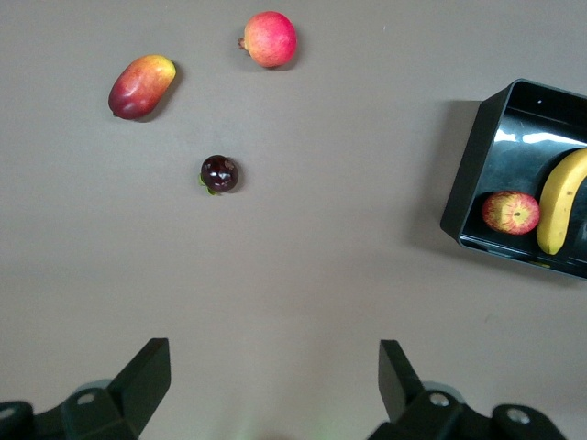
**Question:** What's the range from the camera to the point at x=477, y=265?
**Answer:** Approximately 0.620 m.

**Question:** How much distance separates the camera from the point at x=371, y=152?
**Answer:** Approximately 0.595 m.

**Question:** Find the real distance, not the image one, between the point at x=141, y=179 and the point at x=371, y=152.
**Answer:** Approximately 0.396 m.

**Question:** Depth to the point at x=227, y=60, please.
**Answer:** Approximately 0.579 m.

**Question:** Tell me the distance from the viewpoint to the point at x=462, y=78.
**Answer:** Approximately 0.571 m.

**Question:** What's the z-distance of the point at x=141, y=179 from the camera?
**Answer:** Approximately 0.614 m.

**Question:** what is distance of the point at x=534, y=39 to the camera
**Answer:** Approximately 0.558 m.

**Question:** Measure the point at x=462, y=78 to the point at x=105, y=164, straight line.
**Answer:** Approximately 0.615 m.

